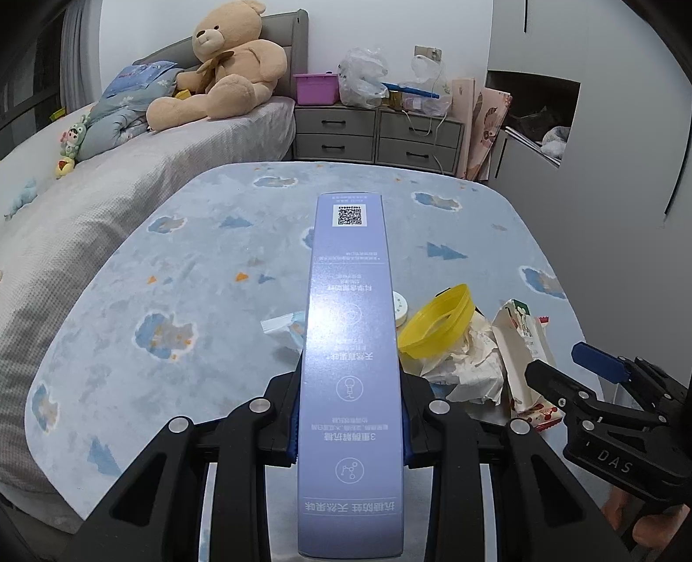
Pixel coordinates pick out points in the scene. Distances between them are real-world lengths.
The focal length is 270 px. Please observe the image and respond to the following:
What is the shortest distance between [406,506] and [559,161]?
115.9 centimetres

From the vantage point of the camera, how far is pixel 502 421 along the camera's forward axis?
17.4 centimetres

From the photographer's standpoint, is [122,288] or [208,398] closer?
[208,398]

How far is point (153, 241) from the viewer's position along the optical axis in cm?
34.4

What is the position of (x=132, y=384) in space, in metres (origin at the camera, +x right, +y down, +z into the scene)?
(-0.204, 0.095, 0.182)

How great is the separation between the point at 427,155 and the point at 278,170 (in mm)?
1142

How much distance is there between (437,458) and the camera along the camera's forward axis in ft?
0.205

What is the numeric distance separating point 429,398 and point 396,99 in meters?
1.603

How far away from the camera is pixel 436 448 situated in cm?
6.2

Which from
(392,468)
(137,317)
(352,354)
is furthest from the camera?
(137,317)

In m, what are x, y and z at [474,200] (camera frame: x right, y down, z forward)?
(0.242, -0.154, 0.455)

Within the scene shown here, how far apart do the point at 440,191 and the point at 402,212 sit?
0.425 feet

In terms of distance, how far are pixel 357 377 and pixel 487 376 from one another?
0.129 metres

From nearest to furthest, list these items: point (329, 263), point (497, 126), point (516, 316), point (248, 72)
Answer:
point (329, 263), point (516, 316), point (248, 72), point (497, 126)

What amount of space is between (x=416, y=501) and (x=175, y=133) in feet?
3.709

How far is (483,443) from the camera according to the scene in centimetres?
6.1

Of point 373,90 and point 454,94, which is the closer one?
point 373,90

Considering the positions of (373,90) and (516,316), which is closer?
(516,316)

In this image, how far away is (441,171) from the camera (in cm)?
142.5

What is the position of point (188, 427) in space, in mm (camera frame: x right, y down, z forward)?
(-47, 43, 61)

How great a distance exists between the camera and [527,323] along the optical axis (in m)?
0.182

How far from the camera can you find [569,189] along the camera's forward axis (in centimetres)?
64.4

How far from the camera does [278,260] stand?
31.1cm
